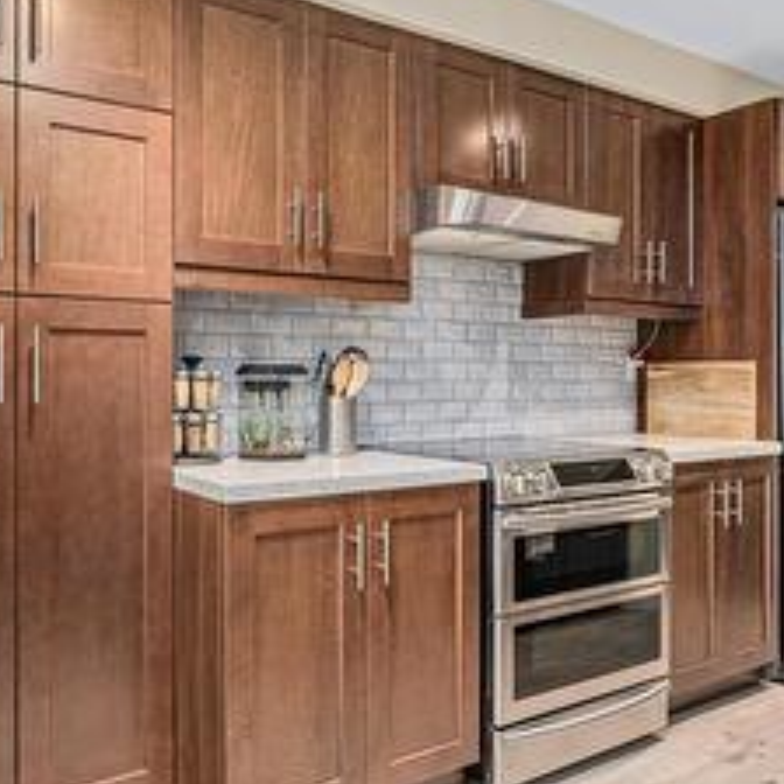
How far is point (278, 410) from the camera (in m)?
2.73
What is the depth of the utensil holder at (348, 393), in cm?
290.0
